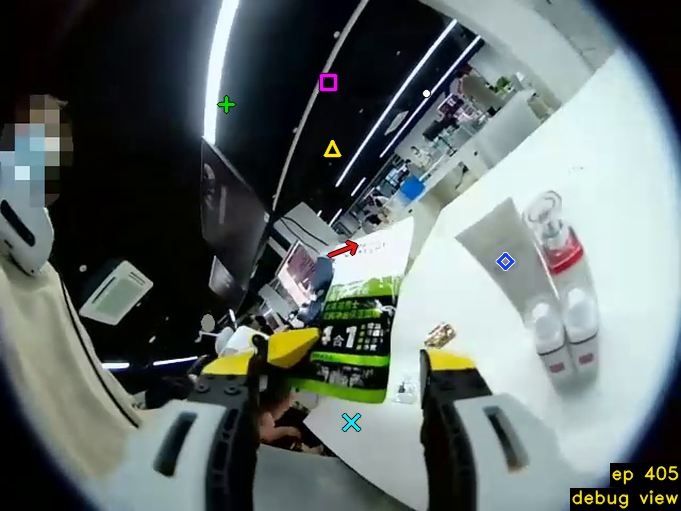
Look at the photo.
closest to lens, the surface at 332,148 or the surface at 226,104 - The surface at 226,104.
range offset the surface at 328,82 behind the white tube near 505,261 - 2.29 m.
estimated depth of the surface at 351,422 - 0.35 m.
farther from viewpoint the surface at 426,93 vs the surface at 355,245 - The surface at 426,93.
